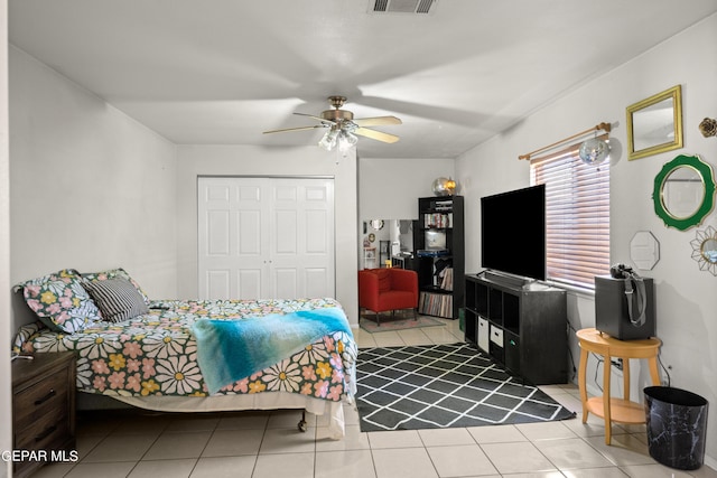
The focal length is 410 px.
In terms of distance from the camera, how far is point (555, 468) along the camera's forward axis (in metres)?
2.25

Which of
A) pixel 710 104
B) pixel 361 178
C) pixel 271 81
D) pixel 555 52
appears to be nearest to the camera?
pixel 710 104

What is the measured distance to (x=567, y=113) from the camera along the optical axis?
11.4 ft

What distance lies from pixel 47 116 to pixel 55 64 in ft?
1.19

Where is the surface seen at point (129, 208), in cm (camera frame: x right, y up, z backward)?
(-226, 30, -405)

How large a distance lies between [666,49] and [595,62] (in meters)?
0.40

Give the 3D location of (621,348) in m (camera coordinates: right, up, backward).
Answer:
(1.56, -0.65, -2.43)

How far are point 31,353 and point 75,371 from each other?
10.9 inches

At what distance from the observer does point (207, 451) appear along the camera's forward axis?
2.47 m

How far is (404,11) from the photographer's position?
2152 millimetres

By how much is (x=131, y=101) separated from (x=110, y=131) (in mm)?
353

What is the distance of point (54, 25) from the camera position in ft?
7.55

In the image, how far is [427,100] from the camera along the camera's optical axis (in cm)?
360

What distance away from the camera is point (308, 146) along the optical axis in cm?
544

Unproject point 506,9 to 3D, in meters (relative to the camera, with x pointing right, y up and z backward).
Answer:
(0.78, 1.20, -2.15)

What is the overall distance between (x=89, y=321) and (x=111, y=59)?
5.89ft

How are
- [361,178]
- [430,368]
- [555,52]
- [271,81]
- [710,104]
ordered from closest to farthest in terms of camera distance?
[710,104]
[555,52]
[271,81]
[430,368]
[361,178]

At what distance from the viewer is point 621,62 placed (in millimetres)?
2812

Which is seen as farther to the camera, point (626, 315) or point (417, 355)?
point (417, 355)

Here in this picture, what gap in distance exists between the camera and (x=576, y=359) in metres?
3.44

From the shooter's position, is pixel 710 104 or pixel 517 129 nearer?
pixel 710 104

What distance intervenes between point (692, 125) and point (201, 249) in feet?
16.7

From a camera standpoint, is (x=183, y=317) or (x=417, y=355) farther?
(x=417, y=355)
